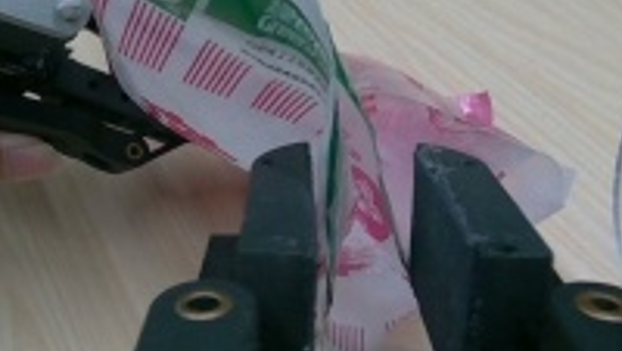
farther object (the surface at x=166, y=237 | the surface at x=583, y=113) ... the surface at x=583, y=113
farther object (the surface at x=278, y=324 | the surface at x=10, y=184) ... the surface at x=10, y=184
farther object (the surface at x=73, y=172 | the surface at x=508, y=218) ... the surface at x=73, y=172
range to the surface at x=206, y=327 ... 0.07 m
